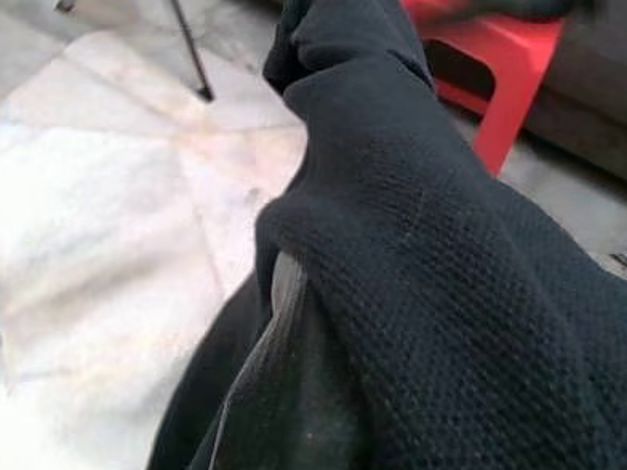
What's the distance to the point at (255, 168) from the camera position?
About 1.285 m.

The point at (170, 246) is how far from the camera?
About 1.126 m.

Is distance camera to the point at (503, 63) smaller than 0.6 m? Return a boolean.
False

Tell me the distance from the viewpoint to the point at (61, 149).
About 1.215 m.

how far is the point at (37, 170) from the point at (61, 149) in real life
About 0.064 m.

